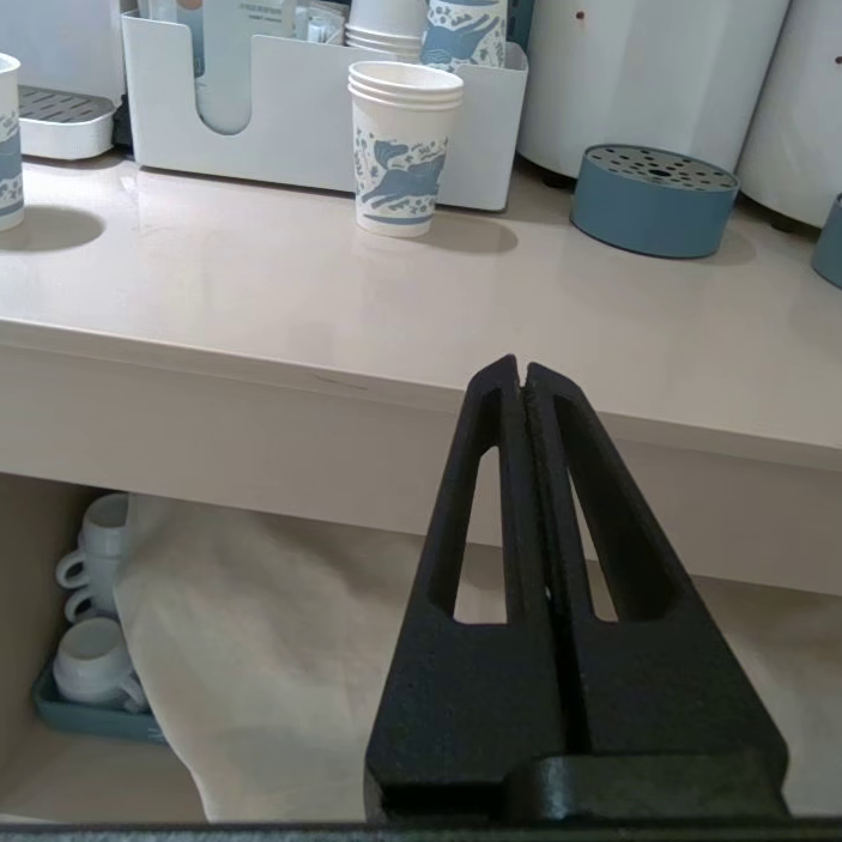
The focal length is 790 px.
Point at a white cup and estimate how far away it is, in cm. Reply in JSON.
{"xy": [461, 41], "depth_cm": 53.6}
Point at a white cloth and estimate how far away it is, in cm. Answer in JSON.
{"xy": [259, 594], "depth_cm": 67.1}
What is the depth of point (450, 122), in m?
0.504
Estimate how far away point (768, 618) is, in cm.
66.6
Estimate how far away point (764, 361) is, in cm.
45.0
